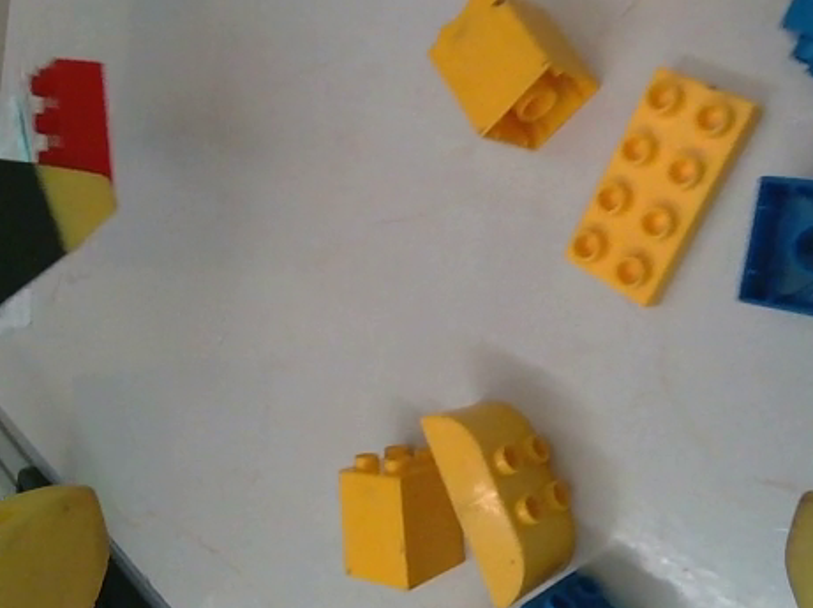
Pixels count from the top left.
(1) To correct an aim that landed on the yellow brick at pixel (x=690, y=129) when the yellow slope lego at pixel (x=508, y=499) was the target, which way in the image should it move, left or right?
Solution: Left
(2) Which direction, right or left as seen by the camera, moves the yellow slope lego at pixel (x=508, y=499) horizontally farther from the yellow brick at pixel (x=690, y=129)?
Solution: Left
